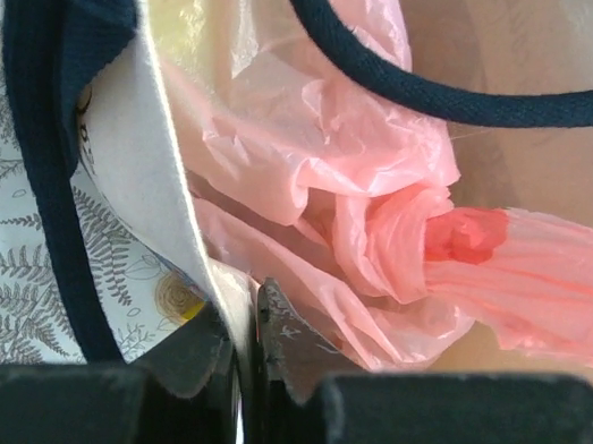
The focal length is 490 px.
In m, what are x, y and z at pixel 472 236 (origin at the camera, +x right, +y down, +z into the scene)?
(0.063, 0.005, 0.182)

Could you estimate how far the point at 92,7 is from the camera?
8.2 cm

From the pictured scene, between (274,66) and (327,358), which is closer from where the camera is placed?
(327,358)

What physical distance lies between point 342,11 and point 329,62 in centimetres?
2.0

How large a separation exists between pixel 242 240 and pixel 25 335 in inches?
8.20

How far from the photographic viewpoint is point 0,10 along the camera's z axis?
30.5 centimetres

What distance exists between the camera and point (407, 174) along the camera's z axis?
0.183 meters

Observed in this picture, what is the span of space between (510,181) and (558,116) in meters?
0.064

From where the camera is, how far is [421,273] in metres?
0.177

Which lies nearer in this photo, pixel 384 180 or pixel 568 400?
pixel 568 400

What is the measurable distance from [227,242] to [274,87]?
0.059 metres

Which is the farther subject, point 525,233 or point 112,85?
point 525,233

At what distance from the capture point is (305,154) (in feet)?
0.563

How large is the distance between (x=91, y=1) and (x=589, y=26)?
215mm

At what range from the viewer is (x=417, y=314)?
0.607 ft

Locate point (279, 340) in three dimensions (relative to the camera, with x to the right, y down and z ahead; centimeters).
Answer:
(-0.3, 2.2, 9.2)

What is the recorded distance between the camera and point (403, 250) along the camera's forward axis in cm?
17.9

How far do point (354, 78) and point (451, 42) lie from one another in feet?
0.364

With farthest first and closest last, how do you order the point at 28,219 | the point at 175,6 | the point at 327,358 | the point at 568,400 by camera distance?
the point at 28,219, the point at 175,6, the point at 327,358, the point at 568,400

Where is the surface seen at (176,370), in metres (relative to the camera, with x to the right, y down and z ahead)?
(-0.019, 0.024, 0.076)

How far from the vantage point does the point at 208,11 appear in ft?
0.569

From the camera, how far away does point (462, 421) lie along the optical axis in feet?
0.106

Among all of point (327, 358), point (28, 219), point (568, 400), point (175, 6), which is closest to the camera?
point (568, 400)
